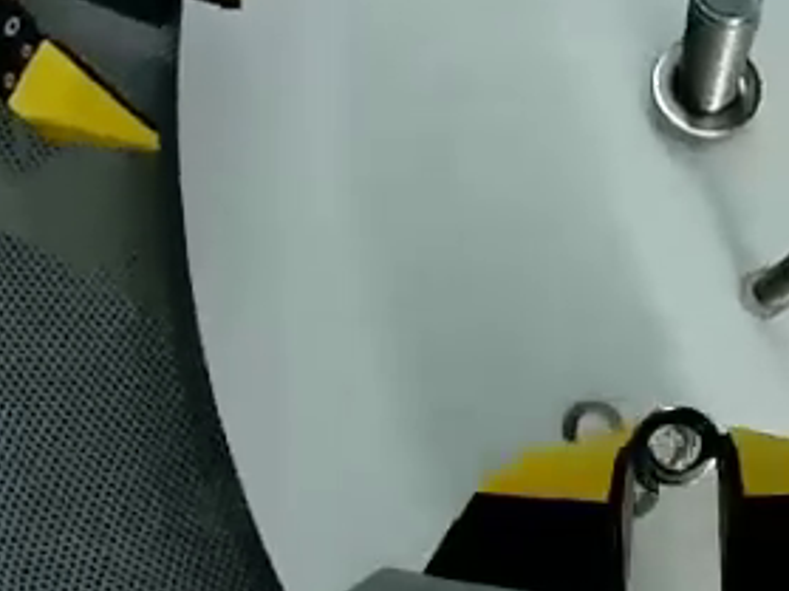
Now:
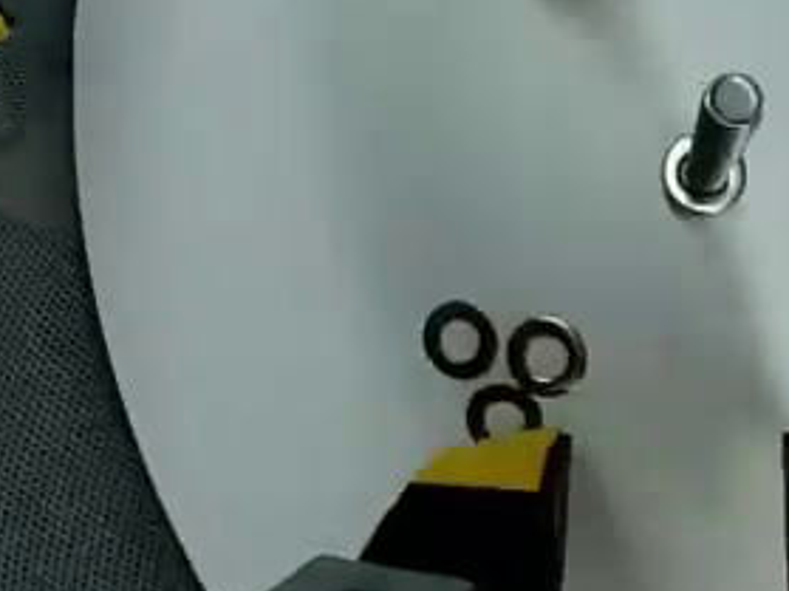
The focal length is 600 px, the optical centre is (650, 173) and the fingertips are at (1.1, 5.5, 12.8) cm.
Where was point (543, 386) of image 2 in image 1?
[661, 463]
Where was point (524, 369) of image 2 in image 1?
[648, 451]
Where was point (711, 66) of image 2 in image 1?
out of view
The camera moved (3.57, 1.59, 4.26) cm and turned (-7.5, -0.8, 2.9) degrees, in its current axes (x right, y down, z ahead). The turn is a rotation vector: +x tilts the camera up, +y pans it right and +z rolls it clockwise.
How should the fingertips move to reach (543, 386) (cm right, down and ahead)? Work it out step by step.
Same point in image 1: (661, 463)
Lens distortion: large, but it mostly cancels out here
With the camera's turn undone = (661, 463) rotated by (7.5, 0.8, -2.9) degrees = (681, 370)
Disparity in x = 681 − 543 = 138 px
Pixels from centre = 681 − 650 = 31 px
Depth = (focal length × move right − pixels from centre × move ahead) ÷ disparity = (600 × 3.57 − 31 × 4.26) ÷ 138 = (2142 − 132.06) ÷ 138 = 2009.94 ÷ 138 = 14.6 cm
Right of the camera ≈ -2.8 cm
Down from the camera ≈ 5.5 cm
Offset = (right, down, depth) − fingertips = (-2.8, 5.5, 14.6) − (1.1, 5.5, 12.8) = (-3.9, 0.0, 1.8) cm
Between the fingers? no
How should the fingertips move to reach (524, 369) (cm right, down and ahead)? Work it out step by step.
Same point in image 1: (648, 451)
Lens distortion: large, but it mostly cancels out here
With the camera's turn undone = (648, 451) rotated by (7.5, 0.8, -2.9) degrees = (668, 360)
Disparity in x = 668 − 524 = 144 px
Pixels from centre = 668 − 650 = 18 px
Depth = (focal length × move right − pixels from centre × move ahead) ÷ disparity = (600 × 3.57 − 18 × 4.26) ÷ 144 = (2142 − 76.68) ÷ 144 = 2065.32 ÷ 144 = 14.3 cm
Right of the camera ≈ -3.2 cm
Down from the camera ≈ 4.9 cm
Offset = (right, down, depth) − fingertips = (-3.2, 4.9, 14.3) − (1.1, 5.5, 12.8) = (-4.3, -0.6, 1.5) cm
Between the fingers? no
